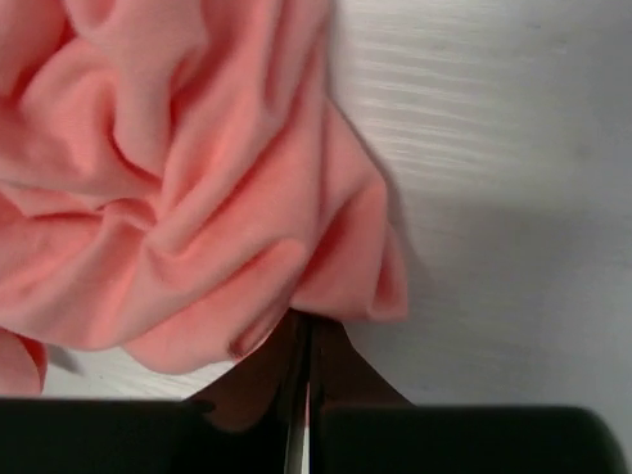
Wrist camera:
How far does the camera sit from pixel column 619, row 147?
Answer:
4.0 in
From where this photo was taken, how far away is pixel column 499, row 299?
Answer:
4.9 in
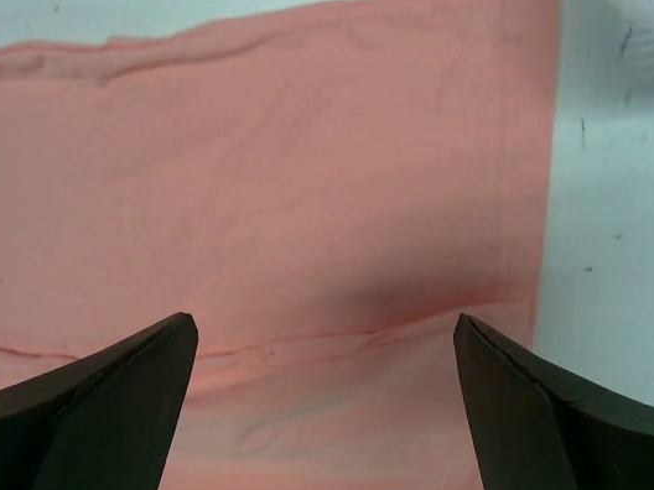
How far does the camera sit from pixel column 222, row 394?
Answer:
11.5 in
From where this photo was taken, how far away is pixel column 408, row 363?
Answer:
10.7 in
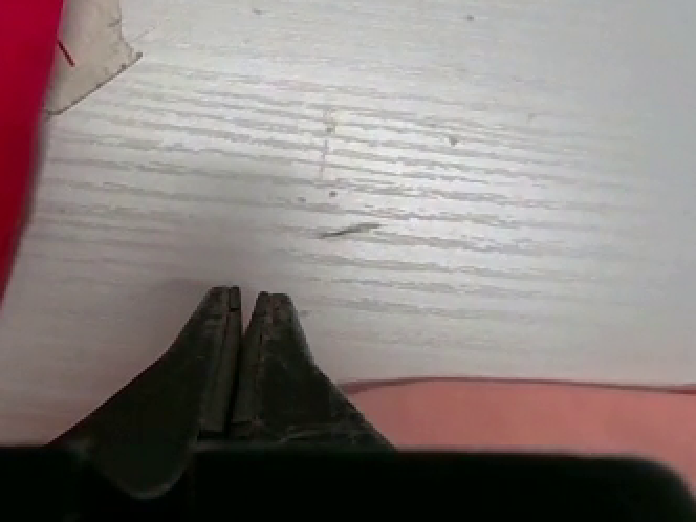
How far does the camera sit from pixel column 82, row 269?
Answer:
6.6 in
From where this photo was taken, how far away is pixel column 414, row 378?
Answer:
7.0 in
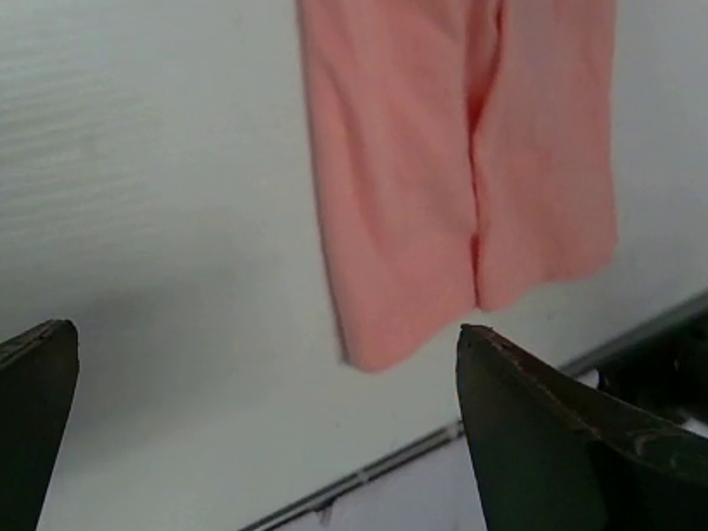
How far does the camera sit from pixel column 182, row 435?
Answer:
11.4 in
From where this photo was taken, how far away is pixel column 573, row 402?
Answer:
4.0 in
